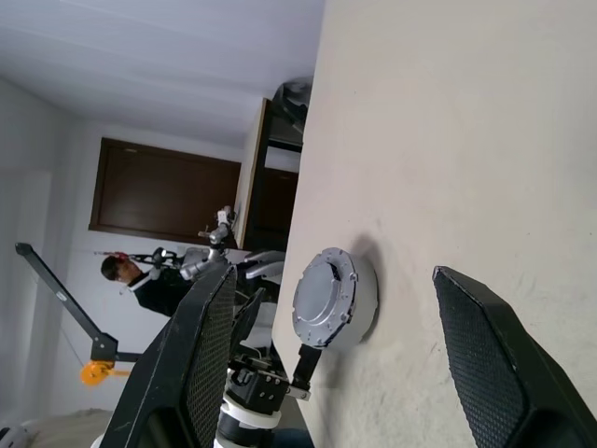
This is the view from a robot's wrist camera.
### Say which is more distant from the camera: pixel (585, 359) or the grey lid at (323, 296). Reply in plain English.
Checking pixel (585, 359) against the grey lid at (323, 296), the farther from the camera turns out to be the grey lid at (323, 296).

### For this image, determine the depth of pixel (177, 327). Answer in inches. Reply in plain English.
Pixel (177, 327) appears at a camera distance of 2.9 in.

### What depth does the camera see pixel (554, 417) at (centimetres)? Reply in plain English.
From the viewpoint of this photo, pixel (554, 417) is 6.1 cm away.

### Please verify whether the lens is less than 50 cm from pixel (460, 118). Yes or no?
Yes

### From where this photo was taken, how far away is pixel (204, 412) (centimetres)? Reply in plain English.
Pixel (204, 412) is at a depth of 7.2 cm.

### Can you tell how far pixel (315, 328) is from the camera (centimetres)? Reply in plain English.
Along the camera's viewing axis, pixel (315, 328) is 32.6 cm out.

